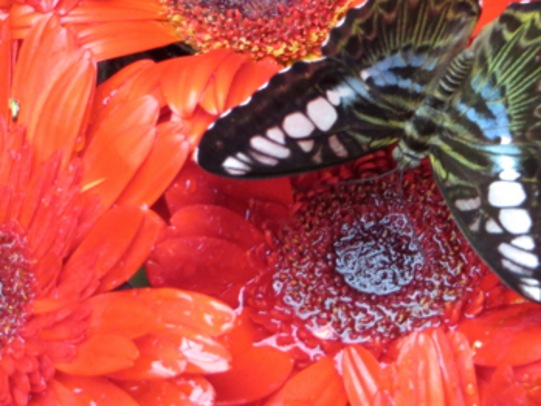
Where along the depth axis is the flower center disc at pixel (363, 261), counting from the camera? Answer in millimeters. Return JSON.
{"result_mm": 263}
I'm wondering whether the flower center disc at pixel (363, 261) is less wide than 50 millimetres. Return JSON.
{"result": true}
